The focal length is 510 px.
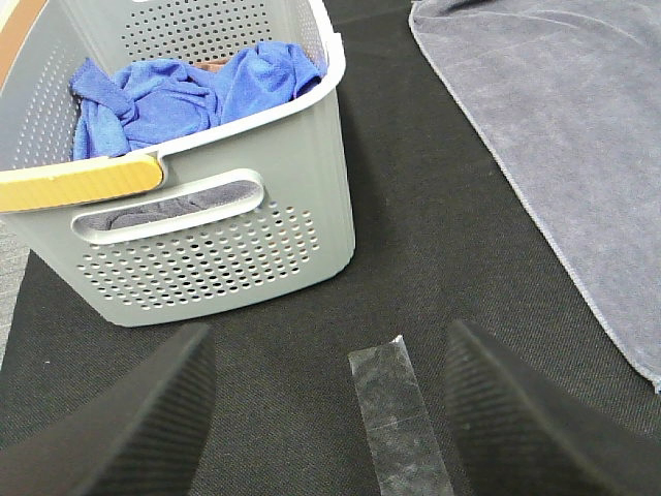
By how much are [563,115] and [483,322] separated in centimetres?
26.5

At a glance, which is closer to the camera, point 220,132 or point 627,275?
point 220,132

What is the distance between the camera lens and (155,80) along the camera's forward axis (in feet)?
1.789

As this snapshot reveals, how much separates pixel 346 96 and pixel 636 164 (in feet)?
1.022

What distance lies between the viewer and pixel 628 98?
1.752 ft

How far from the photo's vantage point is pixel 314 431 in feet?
1.190

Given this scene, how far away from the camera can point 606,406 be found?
34.5 centimetres

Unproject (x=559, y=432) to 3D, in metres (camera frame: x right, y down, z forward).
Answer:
(0.033, 0.030, 0.074)

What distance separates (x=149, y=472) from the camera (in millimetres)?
81

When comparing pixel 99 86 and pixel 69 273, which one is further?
pixel 99 86

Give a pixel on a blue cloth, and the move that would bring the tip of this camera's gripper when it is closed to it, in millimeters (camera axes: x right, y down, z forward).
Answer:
(186, 93), offset (-147, -168, 408)

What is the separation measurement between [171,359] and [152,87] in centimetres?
49.6

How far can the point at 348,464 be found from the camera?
34.5 centimetres

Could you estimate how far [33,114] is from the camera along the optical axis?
17.36 inches

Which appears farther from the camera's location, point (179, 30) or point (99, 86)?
point (179, 30)

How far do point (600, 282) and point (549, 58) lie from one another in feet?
1.025

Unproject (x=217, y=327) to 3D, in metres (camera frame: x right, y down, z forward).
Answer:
(-0.094, 0.086, 0.430)

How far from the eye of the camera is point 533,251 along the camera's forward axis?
16.98 inches
